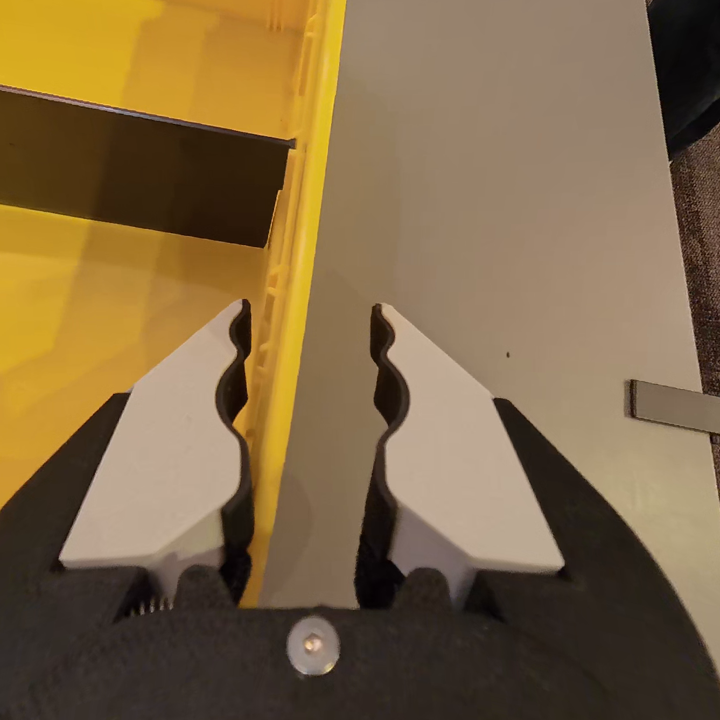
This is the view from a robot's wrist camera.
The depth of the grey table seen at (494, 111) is 24.7 cm.
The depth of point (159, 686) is 4.5 cm.
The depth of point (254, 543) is 9.8 cm.
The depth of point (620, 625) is 6.1 cm.
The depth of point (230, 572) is 9.8 cm.
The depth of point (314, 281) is 20.3 cm.
